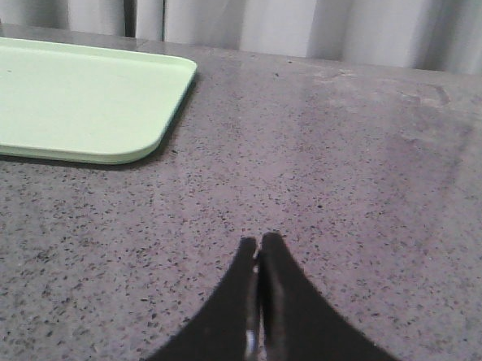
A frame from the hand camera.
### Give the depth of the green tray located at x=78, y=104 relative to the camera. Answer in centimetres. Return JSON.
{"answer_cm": 37.7}

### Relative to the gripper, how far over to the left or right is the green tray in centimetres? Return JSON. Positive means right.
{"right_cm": -17.3}

